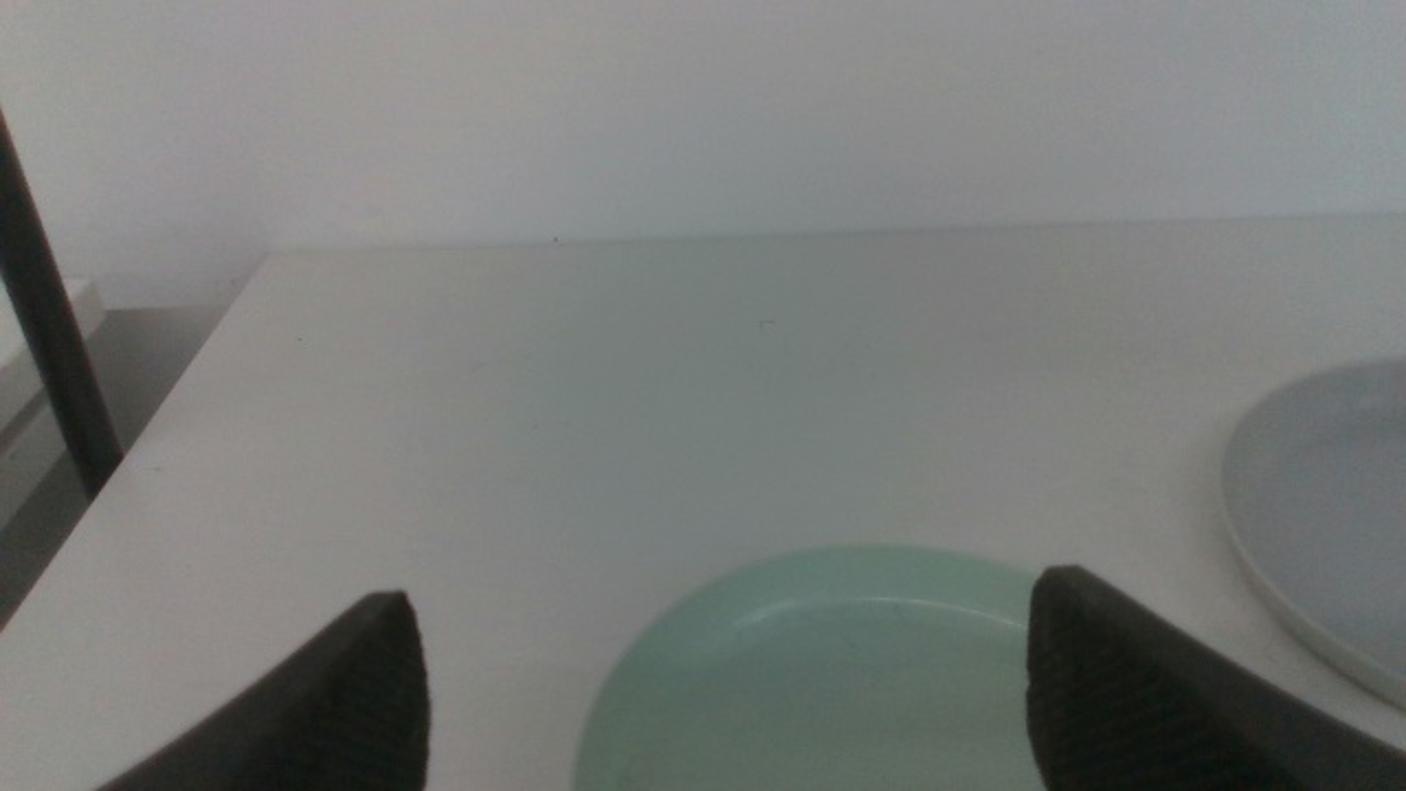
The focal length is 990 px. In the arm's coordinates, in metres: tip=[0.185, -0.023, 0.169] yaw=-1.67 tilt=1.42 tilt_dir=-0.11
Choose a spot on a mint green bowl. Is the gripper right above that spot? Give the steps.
Mint green bowl: pixel (824, 673)
Where the gripper would land: below the image
Offset right in the image ≈ 0.040 m
Offset up in the image ≈ 0.140 m
Image right, in the arm's axes = (cos(yaw), sin(yaw)) = (cos(-1.67), sin(-1.67)) = (-0.099, -0.995)
Image up, in the arm's axes = (-sin(yaw), cos(yaw)) = (0.995, -0.099)
Move = offset right · image right + offset up · image up = 0.040 · (-0.099, -0.995) + 0.140 · (0.995, -0.099) = (0.135, -0.054) m
Goal = tip + move = (0.185, -0.023) + (0.135, -0.054) = (0.320, -0.077) m
Length of the move = √(0.135² + (-0.054)²) = 0.145 m
Lined up (within 0.02 m)? 0.145 ≥ 0.02, so no
